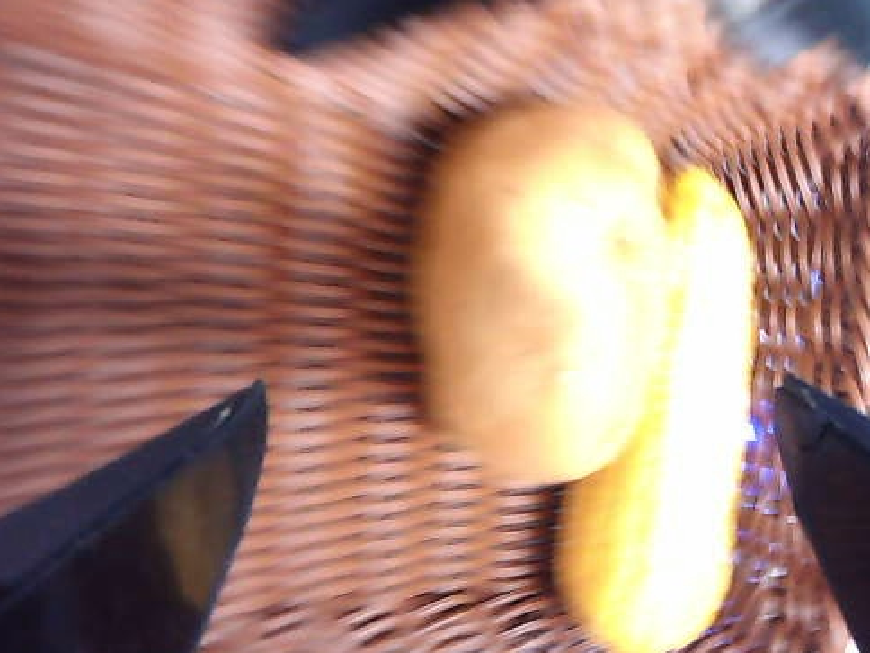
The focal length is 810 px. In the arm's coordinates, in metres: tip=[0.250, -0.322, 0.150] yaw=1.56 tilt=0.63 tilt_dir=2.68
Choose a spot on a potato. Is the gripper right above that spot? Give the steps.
Potato: pixel (540, 263)
Going straight down, the gripper lands at: (430, 409)
Error right in the image ≈ 0.021 m
Error up in the image ≈ 0.033 m
Image right, in the arm's axes = (cos(yaw), sin(yaw)) = (cos(1.56), sin(1.56)) = (0.011, 1.000)
Image up, in the arm's axes = (-sin(yaw), cos(yaw)) = (-1.000, 0.011)
Move = error right · image right + error up · image up = 0.021 · (0.011, 1.000) + 0.033 · (-1.000, 0.011) = (-0.033, 0.021) m
Target = tip + move = (0.250, -0.322) + (-0.033, 0.021) = (0.217, -0.301) m
Distance to move = √((-0.033)² + 0.021²) = 0.039 m
Lined up (within 0.02 m)? 0.039 ≥ 0.02, so no
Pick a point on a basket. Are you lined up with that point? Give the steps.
Basket: pixel (177, 200)
Going straight down, the gripper lands at: (430, 409)
Error right in the image ≈ -0.062 m
Error up in the image ≈ 0.048 m
Image right, in the arm's axes = (cos(yaw), sin(yaw)) = (cos(1.56), sin(1.56)) = (0.011, 1.000)
Image up, in the arm's axes = (-sin(yaw), cos(yaw)) = (-1.000, 0.011)
Move = error right · image right + error up · image up = -0.062 · (0.011, 1.000) + 0.048 · (-1.000, 0.011) = (-0.049, -0.061) m
Target = tip + move = (0.250, -0.322) + (-0.049, -0.061) = (0.201, -0.383) m
Distance to move = √((-0.049)² + (-0.061)²) = 0.078 m
Lined up (within 0.02 m)? 0.078 ≥ 0.02, so no
